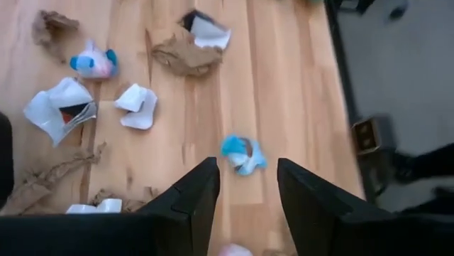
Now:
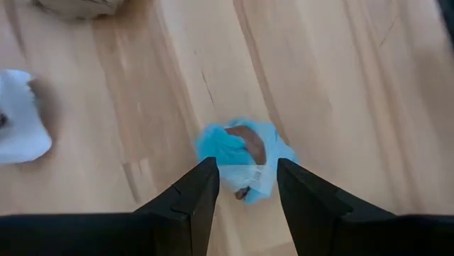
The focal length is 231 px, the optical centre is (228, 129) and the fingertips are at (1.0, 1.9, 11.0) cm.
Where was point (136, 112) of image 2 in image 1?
[195, 121]
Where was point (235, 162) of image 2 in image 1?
[238, 152]
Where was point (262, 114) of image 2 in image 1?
[254, 136]
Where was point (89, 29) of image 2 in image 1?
[183, 79]
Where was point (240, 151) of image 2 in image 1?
[242, 145]
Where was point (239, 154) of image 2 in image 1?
[241, 147]
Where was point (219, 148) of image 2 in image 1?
[234, 143]
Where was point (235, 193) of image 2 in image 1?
[234, 167]
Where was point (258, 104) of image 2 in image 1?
[253, 131]
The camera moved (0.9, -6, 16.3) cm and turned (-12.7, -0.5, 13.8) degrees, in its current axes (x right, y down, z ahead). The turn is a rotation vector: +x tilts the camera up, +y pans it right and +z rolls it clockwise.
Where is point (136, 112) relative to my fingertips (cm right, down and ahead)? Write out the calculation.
Same point in image 1: (195, 121)
Lens distortion: small
With the camera's turn undone = (195, 121) rotated by (12.7, 0.5, -13.8) degrees = (189, 77)
Shift in x = 189 - 136 = 53 px
Pixels from centre = 189 - 228 = -39 px
Depth = (focal length * move right - pixels from centre * move ahead) / shift = (231 * 0.9 - (-39) * 16.3) / 53 = (207.9 - (-635.7)) / 53 = 843.6 / 53 = 15.9 cm
Right of the camera = (x - centre x) * depth / focal length = (136 - 228) * 15.9 / 231 = -6.3 cm
Down from the camera = (y - centre y) * depth / focal length = (112 - 129) * 15.9 / 231 = -1.2 cm
From the fingertips = (right, down, depth) - fingertips = (-6.3, -1.2, 15.9) - (1.0, 1.9, 11.0) = (-7.3, -3.1, 4.9) cm
If I closed now, would that point be between the fingertips? no
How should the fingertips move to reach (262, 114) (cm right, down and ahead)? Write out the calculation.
Same point in image 1: (254, 136)
Lens distortion: small
With the camera's turn undone = (254, 136) rotated by (12.7, 0.5, -13.8) degrees = (251, 78)
Shift in y = 78 - 114 = -36 px
Pixels from centre = 78 - 129 = -51 px
Depth = (focal length * move down - pixels from centre * move ahead) / shift = (231 * (-6) - (-51) * 16.3) / (-36) = (-1386 - (-831.3)) / (-36) = -554.7 / (-36) = 15.4 cm
Right of the camera = (x - centre x) * depth / focal length = (262 - 228) * 15.4 / 231 = 2.3 cm
Down from the camera = (y - centre y) * depth / focal length = (114 - 129) * 15.4 / 231 = -1.0 cm
From the fingertips = (right, down, depth) - fingertips = (2.3, -1.0, 15.4) - (1.0, 1.9, 11.0) = (1.3, -2.9, 4.4) cm
If I closed now, would that point be between the fingertips? no
